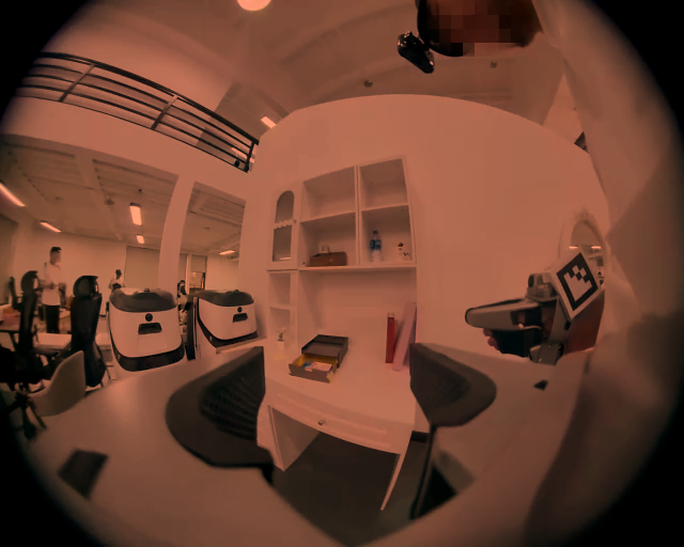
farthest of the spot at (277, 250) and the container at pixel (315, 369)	the spot at (277, 250)
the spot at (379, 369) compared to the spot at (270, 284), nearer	the spot at (379, 369)
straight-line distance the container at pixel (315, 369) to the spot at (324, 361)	14 cm
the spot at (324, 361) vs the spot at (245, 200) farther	the spot at (245, 200)
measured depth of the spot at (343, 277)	118 cm
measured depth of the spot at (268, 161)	193 cm
